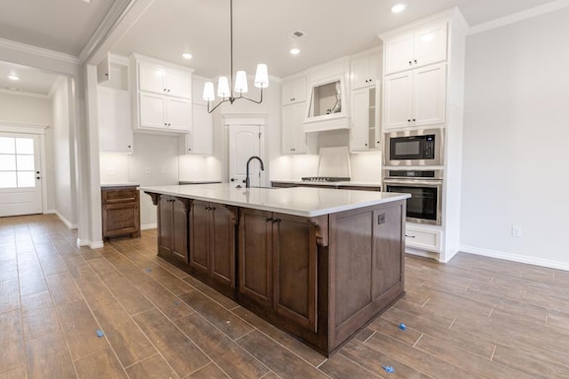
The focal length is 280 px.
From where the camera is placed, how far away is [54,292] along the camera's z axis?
253 centimetres

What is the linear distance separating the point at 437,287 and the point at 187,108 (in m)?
4.64

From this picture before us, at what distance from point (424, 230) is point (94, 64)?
16.4 ft

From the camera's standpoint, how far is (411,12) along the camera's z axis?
124 inches

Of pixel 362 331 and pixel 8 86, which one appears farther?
pixel 8 86

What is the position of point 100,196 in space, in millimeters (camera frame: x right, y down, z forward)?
(-2771, 100, 4104)

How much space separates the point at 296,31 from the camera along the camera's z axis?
3.60 m

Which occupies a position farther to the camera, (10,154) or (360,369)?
(10,154)

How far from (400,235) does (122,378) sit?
7.13 ft

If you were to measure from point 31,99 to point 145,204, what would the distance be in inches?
170

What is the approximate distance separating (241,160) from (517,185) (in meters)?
4.20

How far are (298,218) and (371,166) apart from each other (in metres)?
3.27

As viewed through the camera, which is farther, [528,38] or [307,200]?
[528,38]

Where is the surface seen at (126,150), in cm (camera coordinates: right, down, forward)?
(-266, -67, 456)

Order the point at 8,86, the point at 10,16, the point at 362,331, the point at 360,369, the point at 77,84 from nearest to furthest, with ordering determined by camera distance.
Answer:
the point at 360,369
the point at 362,331
the point at 10,16
the point at 77,84
the point at 8,86

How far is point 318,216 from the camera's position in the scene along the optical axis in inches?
62.2

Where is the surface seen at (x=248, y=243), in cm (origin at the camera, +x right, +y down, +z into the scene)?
(-29, 43, 220)

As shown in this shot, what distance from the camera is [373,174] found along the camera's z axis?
4677mm

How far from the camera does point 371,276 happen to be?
6.88 feet

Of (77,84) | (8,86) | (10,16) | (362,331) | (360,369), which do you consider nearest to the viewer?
(360,369)

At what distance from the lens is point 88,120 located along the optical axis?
391 cm

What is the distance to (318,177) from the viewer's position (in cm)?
527

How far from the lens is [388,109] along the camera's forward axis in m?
3.70
